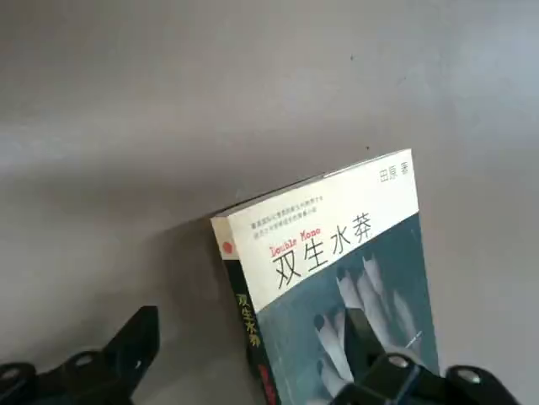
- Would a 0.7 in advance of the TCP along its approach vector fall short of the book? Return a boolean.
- true
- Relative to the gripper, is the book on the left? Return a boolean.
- false
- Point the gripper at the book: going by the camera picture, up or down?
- up
